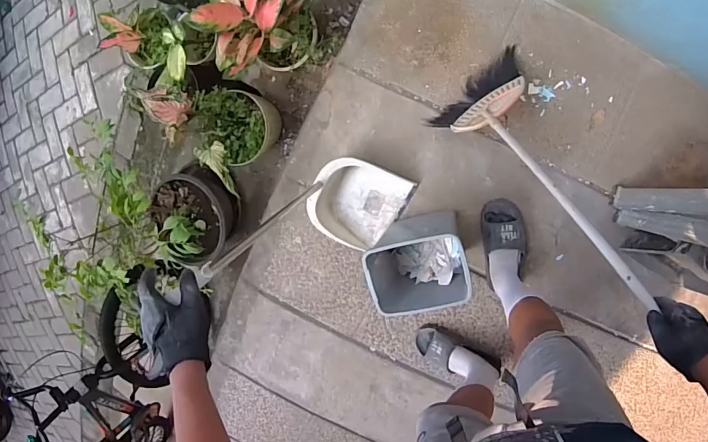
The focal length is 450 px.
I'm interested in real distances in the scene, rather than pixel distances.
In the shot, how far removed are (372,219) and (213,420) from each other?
0.876 m

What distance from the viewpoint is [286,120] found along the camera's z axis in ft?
4.691

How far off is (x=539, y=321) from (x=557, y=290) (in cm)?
48.1

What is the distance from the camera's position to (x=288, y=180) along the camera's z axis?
1.367 metres

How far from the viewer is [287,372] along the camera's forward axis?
155.9 cm

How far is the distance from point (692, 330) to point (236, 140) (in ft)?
3.892

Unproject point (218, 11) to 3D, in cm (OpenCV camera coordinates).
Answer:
(-36.3, -53.2, 103.9)

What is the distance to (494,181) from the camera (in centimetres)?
119.1

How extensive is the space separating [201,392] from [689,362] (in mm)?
631

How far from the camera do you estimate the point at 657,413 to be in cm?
129.4

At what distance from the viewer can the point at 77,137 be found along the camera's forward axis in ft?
5.440

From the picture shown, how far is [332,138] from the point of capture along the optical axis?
1281 millimetres

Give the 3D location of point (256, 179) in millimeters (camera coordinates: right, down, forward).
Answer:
(-328, -136, 1484)

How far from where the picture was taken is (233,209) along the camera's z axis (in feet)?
4.848

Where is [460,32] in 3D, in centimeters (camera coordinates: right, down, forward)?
(28.3, -50.2, 110.3)

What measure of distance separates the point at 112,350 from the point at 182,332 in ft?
3.300

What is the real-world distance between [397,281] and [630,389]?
37.94 inches

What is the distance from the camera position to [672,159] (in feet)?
3.436
